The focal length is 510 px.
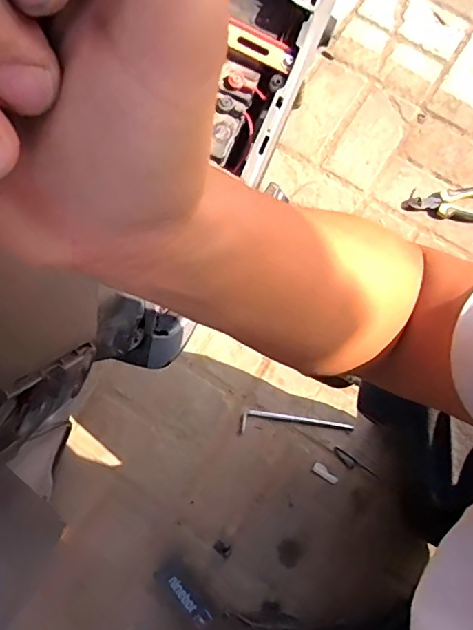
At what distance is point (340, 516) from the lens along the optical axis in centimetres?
74.2

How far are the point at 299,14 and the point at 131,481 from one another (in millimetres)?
649

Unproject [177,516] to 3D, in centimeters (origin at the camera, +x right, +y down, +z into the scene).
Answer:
(-8.7, 29.8, 74.6)

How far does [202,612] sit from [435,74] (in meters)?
0.94

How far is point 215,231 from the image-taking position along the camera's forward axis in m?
0.15

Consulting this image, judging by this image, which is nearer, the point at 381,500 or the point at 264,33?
the point at 264,33

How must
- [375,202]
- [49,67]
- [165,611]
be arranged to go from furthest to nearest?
[375,202] → [165,611] → [49,67]

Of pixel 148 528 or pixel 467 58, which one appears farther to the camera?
pixel 467 58

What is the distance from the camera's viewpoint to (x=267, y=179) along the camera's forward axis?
32.96 inches

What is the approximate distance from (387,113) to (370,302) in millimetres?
724

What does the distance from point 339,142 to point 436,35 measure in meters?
0.25

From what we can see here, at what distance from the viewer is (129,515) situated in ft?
2.43

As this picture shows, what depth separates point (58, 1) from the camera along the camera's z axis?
0.289ft

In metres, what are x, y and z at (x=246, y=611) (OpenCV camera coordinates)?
(0.015, 0.418, 0.713)

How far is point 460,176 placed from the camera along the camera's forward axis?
0.83m

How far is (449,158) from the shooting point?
0.84m

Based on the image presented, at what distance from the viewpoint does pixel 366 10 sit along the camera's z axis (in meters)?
0.91

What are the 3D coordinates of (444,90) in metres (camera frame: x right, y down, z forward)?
(0.353, -0.381, 0.865)

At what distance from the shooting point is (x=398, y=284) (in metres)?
0.28

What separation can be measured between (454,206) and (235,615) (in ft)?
2.28

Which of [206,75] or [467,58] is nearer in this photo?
[206,75]

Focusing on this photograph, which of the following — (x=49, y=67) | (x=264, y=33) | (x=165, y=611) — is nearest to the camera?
(x=49, y=67)

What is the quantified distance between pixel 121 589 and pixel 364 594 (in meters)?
0.34
